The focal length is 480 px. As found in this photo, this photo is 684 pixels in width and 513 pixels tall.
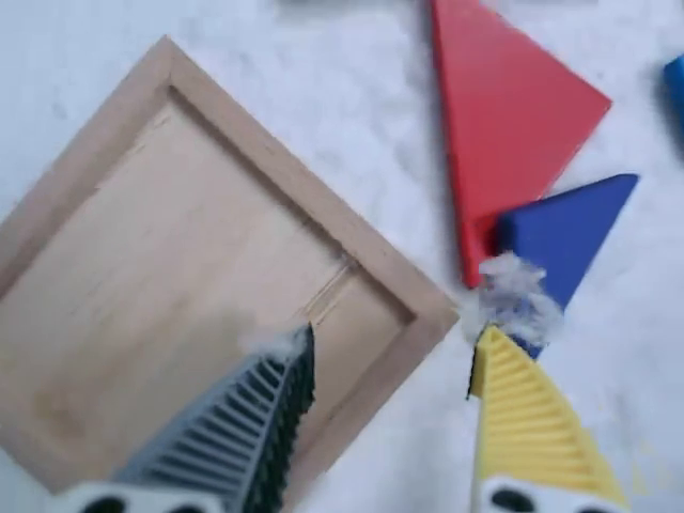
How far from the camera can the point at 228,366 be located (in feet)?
0.495

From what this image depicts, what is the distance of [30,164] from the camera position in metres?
0.153

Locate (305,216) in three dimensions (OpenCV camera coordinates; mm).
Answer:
(-12, -13, 152)

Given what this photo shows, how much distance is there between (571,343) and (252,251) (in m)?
0.103

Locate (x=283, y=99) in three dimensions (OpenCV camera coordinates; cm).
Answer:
(-1.8, -5.0, 15.3)

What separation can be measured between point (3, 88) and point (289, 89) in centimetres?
9.1

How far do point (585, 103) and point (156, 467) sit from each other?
0.477ft

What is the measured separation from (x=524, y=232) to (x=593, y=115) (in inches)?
1.70

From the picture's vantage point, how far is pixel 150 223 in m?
0.152

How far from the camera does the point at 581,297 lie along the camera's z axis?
0.150 m

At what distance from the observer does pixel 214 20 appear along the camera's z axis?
6.03 inches

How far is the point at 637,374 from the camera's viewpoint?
0.490 ft

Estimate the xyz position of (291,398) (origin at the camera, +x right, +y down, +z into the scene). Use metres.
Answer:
(-0.011, 0.031, 0.105)

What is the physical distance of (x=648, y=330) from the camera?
5.90 inches

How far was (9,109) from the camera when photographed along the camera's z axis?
0.505ft

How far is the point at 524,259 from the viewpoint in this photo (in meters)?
0.135

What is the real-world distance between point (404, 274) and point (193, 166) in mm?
74

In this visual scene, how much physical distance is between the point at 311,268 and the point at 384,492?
0.073 meters
